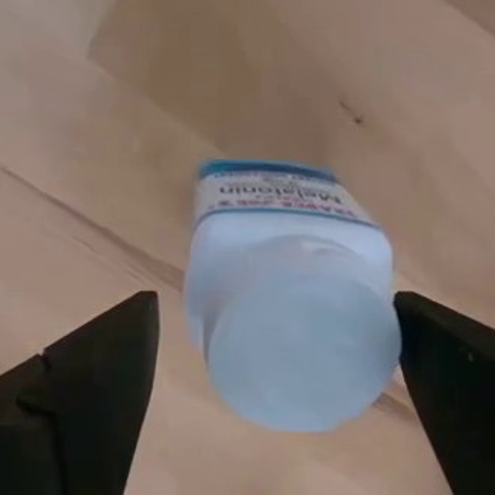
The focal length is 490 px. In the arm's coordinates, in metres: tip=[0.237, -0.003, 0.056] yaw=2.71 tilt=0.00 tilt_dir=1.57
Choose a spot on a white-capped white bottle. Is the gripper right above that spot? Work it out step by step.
White-capped white bottle: pixel (294, 329)
Where the gripper would land: (281, 308)
Gap right in the picture ≈ 0.001 m
Gap up in the picture ≈ 0.006 m (measured in the arm's xy plane; from this camera angle, the point appears below the landing spot)
Picture right, in the arm's axes = (cos(yaw), sin(yaw)) = (cos(2.71), sin(2.71)) = (-0.908, 0.418)
Picture up, in the arm's axes = (-sin(yaw), cos(yaw)) = (-0.418, -0.908)
Move = gap right × picture right + gap up × picture up = 0.001 × (-0.908, 0.418) + 0.006 × (-0.418, -0.908) = (-0.003, -0.005) m
Target = tip + move = (0.237, -0.003) + (-0.003, -0.005) = (0.234, -0.008) m
Length of the move = √((-0.003)² + (-0.005)²) = 0.006 m
Lined up (within 0.02 m)? 0.006 < 0.02, so yes
